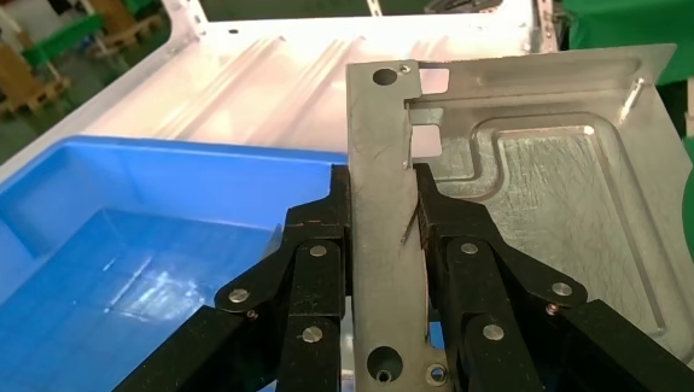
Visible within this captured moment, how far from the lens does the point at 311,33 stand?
82.4 cm

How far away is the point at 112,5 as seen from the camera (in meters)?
4.716

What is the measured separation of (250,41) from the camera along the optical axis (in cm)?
89.2

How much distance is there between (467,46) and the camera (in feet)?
2.091

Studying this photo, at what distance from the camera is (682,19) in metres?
1.487

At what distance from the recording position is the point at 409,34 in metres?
0.711

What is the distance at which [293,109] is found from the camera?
68.3 cm

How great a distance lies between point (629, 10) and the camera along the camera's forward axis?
1526 millimetres

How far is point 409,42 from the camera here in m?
0.700
